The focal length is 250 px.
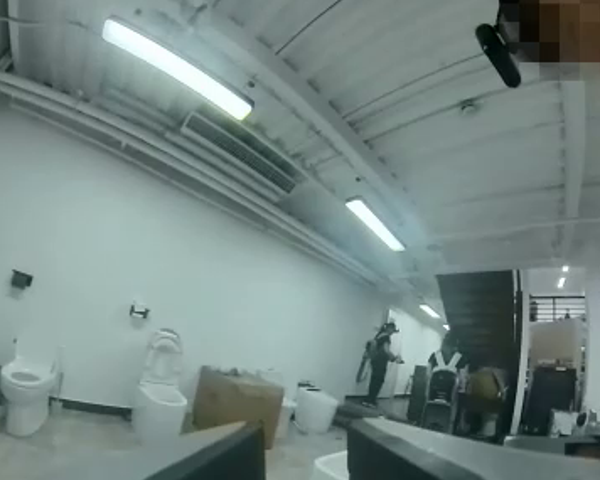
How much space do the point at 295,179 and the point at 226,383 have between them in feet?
7.37

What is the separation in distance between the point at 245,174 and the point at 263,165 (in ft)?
0.74

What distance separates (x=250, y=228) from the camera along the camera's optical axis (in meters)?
3.27

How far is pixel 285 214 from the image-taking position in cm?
311.3

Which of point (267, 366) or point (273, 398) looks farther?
point (267, 366)

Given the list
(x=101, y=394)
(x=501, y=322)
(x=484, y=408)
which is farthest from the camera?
(x=501, y=322)

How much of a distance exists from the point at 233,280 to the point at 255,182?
1152 mm

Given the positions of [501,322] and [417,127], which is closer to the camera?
[417,127]

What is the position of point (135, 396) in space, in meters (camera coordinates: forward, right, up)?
(1.720, -1.474, -1.301)

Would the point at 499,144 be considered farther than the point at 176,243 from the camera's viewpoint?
No

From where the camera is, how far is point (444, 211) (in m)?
2.83

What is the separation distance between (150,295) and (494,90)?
132.14 inches

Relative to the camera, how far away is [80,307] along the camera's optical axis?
5.974ft

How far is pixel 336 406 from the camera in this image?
2.82 meters

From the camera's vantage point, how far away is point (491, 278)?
3.46 m

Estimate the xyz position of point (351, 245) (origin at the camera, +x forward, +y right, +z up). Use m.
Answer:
(4.058, 0.824, -0.068)

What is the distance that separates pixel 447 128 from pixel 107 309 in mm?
3347

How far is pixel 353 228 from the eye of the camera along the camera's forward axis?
11.875 ft

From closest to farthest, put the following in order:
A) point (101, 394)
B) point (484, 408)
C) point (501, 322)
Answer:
point (101, 394), point (484, 408), point (501, 322)

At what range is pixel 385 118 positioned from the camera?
6.584 feet

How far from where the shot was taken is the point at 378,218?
2.68 metres

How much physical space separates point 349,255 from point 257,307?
66.30 inches

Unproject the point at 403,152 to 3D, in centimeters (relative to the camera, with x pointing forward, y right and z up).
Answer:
(226.1, 93.7, 83.3)
